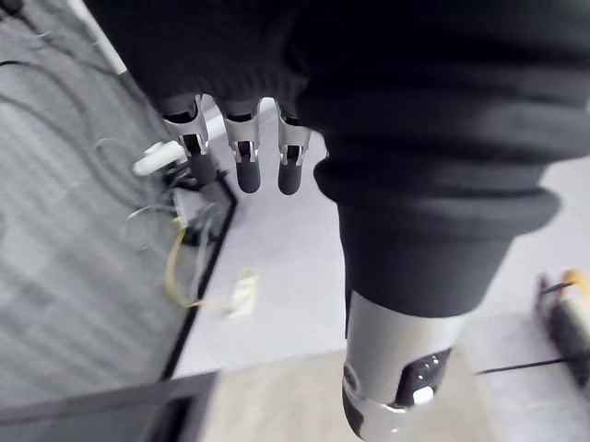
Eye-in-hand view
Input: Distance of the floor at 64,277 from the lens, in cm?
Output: 79.1
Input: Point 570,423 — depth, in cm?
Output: 44.9
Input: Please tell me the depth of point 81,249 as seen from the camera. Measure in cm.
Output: 84.6
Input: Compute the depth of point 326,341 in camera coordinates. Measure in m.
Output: 0.696
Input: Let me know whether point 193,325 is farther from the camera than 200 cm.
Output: no
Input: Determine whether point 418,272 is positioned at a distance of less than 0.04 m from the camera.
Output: no
